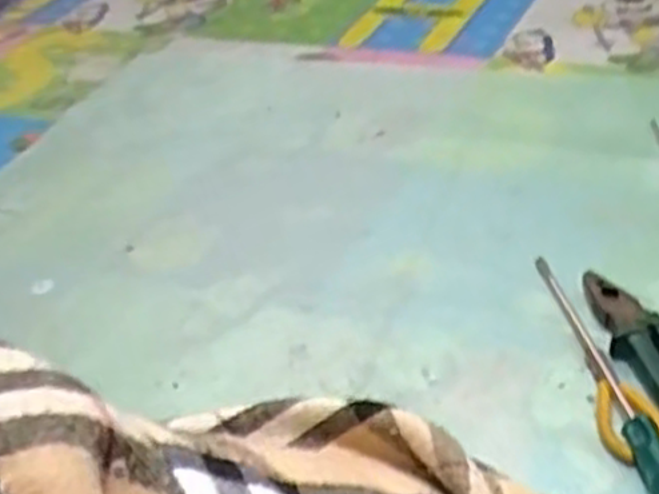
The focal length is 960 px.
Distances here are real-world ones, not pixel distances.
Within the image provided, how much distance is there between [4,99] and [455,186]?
0.518 meters

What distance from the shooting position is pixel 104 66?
1.149 m

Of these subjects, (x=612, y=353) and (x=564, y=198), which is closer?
(x=612, y=353)

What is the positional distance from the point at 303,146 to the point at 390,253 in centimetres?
21.5

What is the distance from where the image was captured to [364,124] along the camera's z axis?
98.3 cm

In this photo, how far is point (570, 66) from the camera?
1.036m

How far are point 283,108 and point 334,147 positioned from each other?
8.8cm

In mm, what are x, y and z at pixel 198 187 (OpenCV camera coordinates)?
(-128, -58, 951)

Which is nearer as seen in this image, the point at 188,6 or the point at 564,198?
the point at 564,198

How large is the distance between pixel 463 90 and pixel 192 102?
0.305 metres

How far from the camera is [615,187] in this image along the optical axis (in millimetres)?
831

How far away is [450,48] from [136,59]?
1.193 feet

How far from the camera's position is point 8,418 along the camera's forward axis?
14.7cm

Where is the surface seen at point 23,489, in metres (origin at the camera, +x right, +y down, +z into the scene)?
(-0.044, 0.035, 0.138)

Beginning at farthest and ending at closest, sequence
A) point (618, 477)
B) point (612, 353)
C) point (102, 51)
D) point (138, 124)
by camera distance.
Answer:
point (102, 51) → point (138, 124) → point (612, 353) → point (618, 477)

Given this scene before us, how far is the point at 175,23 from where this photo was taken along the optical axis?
1.284 metres

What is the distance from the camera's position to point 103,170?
3.202ft

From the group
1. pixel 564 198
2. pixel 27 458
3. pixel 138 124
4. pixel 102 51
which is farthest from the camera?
pixel 102 51

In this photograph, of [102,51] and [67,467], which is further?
[102,51]

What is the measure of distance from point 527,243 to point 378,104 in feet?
0.861

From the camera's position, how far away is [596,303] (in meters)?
0.690

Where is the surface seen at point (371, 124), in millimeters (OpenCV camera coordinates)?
(43, -123, 979)

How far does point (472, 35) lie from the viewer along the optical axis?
45.60 inches
